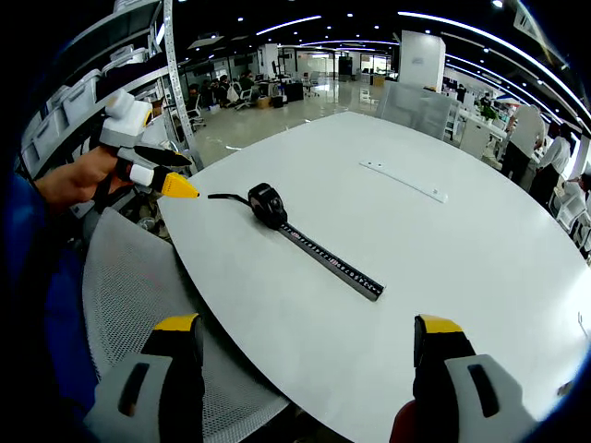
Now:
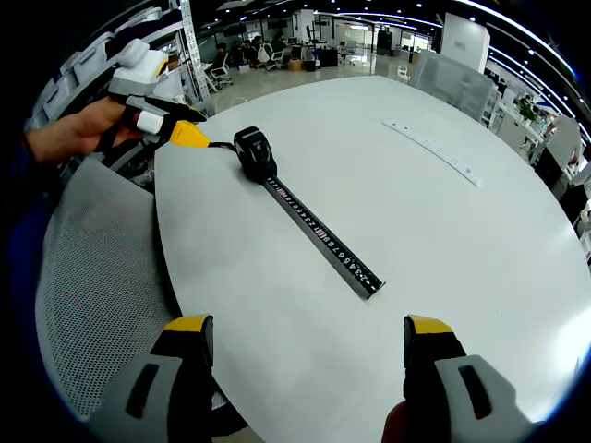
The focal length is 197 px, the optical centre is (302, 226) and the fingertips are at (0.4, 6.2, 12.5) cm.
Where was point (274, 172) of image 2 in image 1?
[285, 219]
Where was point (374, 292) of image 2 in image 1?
[379, 294]
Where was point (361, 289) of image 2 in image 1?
[370, 294]
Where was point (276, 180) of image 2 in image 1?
[288, 225]
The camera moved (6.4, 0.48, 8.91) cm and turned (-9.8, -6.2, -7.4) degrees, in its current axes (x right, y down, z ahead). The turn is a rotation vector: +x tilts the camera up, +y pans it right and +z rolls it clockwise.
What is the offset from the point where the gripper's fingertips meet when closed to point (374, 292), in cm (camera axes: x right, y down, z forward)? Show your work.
In image 1: (379, 294)
Lens distortion: too large to triangulate
Depth ~ 19.9 cm
Right of the camera ~ 8.0 cm
Down from the camera ~ 7.3 cm
Offset = (right, down, depth) - fingertips = (8.0, 7.3, 19.9) - (0.4, 6.2, 12.5) = (7.6, 1.1, 7.4) cm
Between the fingers? no
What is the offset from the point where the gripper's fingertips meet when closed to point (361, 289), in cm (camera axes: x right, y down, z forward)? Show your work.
In image 1: (370, 294)
Lens distortion: too large to triangulate
Depth ~ 20.6 cm
Right of the camera ~ 6.7 cm
Down from the camera ~ 7.0 cm
Offset = (right, down, depth) - fingertips = (6.7, 7.0, 20.6) - (0.4, 6.2, 12.5) = (6.3, 0.8, 8.1) cm
Between the fingers? no
